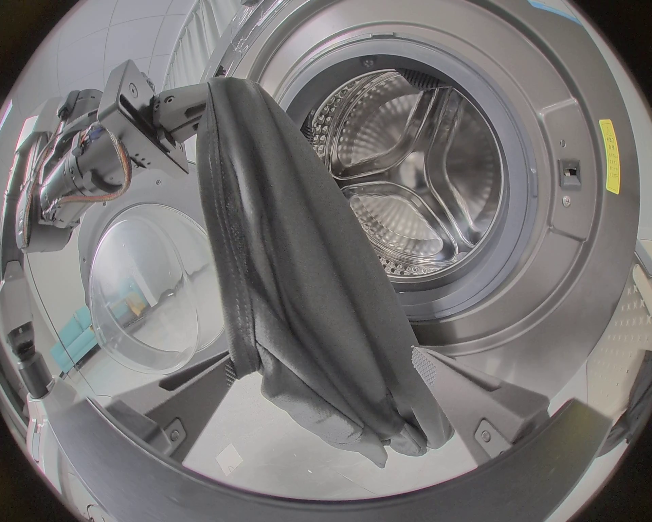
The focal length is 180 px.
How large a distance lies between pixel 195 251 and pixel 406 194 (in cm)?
47.7

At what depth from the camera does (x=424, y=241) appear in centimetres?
45.2

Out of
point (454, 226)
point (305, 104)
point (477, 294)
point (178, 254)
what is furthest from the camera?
point (454, 226)

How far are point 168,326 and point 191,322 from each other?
0.056m

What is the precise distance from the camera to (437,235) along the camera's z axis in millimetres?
415

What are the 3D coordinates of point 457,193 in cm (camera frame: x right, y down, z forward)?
(30.2, -15.4, 33.3)

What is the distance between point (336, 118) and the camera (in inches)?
15.99

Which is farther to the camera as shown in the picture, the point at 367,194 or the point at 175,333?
the point at 367,194

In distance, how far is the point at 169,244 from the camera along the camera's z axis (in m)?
0.243

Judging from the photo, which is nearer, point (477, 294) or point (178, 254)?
point (477, 294)

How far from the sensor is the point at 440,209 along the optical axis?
1.216 feet

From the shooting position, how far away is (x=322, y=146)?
0.448 metres

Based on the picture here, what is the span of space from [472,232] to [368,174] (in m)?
0.307

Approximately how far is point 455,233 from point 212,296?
558 millimetres

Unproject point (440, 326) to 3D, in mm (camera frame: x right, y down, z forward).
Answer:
(142, 81, 188)

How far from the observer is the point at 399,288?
0.930ft

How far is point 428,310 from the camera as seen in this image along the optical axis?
19.2 cm

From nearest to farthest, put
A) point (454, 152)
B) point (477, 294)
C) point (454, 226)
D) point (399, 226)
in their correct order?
point (477, 294) < point (454, 152) < point (454, 226) < point (399, 226)

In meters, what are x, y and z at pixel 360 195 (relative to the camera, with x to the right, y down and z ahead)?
(0.100, -0.194, 0.499)

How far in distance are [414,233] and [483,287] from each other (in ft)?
1.157

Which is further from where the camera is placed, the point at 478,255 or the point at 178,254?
the point at 178,254

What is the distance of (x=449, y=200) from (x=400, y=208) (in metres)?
0.131

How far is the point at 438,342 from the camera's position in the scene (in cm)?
20.1
